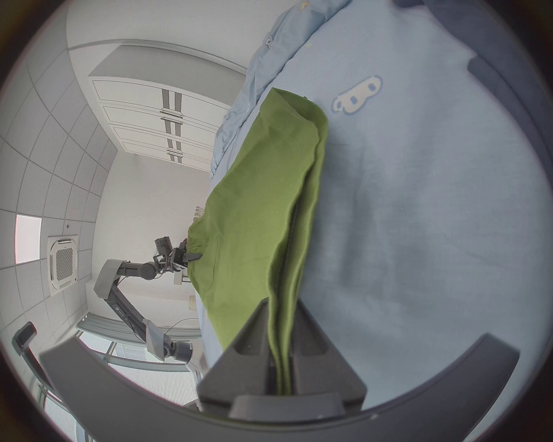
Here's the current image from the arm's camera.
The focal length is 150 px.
| farthest of the point at <179, 319> and the point at <386, 276> | The point at <179, 319>. |
| the point at <253, 84> camera range | 390mm. |
| distance from camera to the point at <374, 119> | 80mm. |
| estimated depth of the point at <182, 320> | 2579mm. |
| the point at <183, 160> range from camera | 2037mm. |
| viewer distance to the point at <325, 312> | 89mm. |
| real distance the point at <182, 320> to the point at <374, 119> | 3994mm. |
